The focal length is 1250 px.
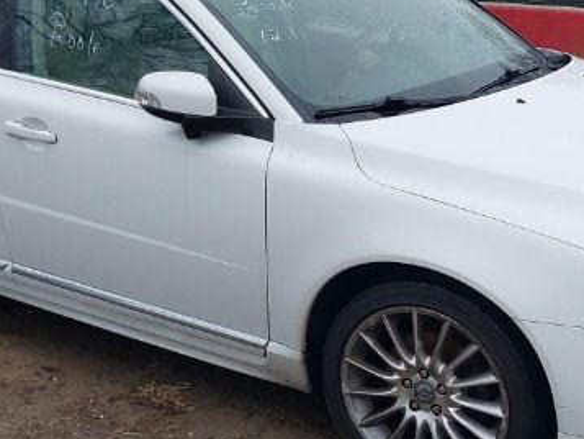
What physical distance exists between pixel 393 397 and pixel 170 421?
94cm

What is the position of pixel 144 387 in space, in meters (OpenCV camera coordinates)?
(-0.55, 0.63, 4.70)

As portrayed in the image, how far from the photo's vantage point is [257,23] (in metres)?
4.25

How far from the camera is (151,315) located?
4.39m

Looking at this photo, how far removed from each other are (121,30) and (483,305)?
166cm

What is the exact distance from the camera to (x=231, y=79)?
4101 mm

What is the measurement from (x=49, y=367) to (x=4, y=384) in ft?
0.69

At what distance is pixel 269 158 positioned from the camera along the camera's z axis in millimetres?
3973

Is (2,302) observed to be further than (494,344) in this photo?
Yes

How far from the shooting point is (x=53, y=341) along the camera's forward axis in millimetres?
5199

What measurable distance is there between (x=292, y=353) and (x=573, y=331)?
101 centimetres

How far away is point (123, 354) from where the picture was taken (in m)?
5.04

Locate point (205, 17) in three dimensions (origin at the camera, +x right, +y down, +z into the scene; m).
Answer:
(-0.29, -0.67, 4.19)

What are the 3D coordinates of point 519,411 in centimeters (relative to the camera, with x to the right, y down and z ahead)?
(66, 56, 360)

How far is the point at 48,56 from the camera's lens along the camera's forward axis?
4.58 m

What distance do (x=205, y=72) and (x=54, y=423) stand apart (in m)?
1.36

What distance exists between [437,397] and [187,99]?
121 cm

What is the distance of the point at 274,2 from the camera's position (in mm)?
4390

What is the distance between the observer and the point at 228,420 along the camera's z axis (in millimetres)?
4445
